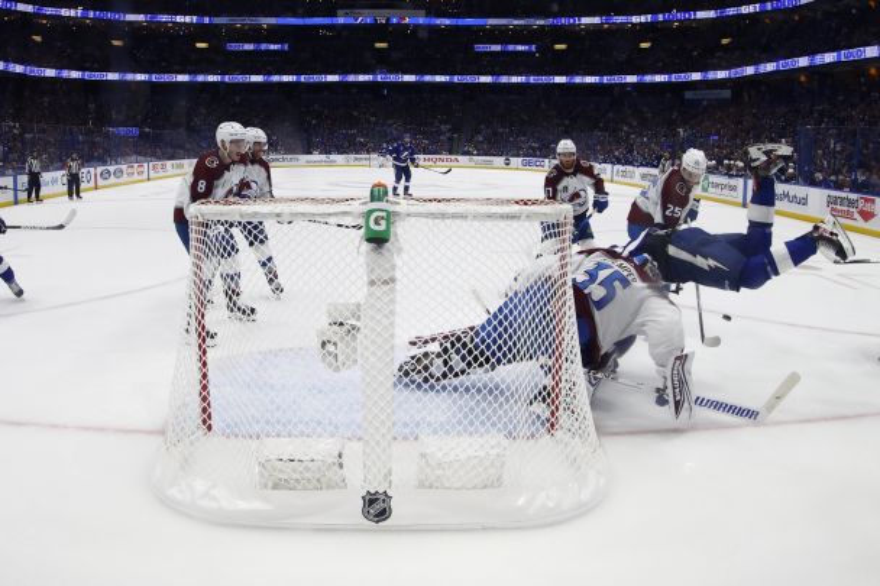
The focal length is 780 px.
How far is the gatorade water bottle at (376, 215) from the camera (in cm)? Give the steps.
Opposite edges: (377, 181), (377, 245)
Actual size ≈ 19.7 cm
Size in the image = 245 − 181 = 64 px
Depth = focal length × actual size / size in the image = 780 × 19.7 / 64 = 240.1 cm
